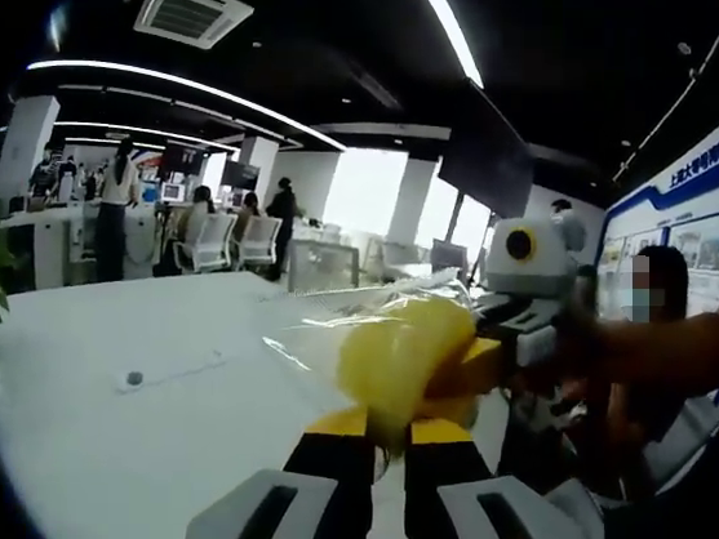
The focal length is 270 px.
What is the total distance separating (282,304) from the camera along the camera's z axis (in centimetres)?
84.3

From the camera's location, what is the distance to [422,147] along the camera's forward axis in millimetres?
3766

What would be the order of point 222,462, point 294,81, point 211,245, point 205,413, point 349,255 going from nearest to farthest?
point 222,462, point 205,413, point 349,255, point 211,245, point 294,81

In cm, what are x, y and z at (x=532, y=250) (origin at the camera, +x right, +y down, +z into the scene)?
(14.9, -1.7, 20.2)

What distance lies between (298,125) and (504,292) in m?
4.437

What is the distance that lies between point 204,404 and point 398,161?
425.7cm

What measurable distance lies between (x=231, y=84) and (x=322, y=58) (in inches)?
66.81

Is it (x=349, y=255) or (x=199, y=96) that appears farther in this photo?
(x=199, y=96)

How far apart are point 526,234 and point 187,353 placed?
607mm

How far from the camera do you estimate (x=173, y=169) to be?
7.879 feet

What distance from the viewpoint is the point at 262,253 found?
2811mm

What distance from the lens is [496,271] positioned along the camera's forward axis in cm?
22.4

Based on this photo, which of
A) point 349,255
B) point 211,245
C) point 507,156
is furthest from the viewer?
point 211,245

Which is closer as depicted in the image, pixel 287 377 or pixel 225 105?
pixel 287 377

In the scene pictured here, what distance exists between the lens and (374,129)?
3562 millimetres

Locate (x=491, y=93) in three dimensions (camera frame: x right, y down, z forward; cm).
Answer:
(123.3, -176.5, 204.7)

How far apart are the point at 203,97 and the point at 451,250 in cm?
492.3

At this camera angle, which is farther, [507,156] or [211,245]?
[211,245]

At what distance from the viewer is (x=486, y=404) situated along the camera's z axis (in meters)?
0.539

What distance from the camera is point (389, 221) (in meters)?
4.164

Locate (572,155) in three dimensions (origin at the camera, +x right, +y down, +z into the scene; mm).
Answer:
(2196, -1252, 2039)

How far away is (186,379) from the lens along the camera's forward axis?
1.309ft

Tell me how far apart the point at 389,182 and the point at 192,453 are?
426.5cm
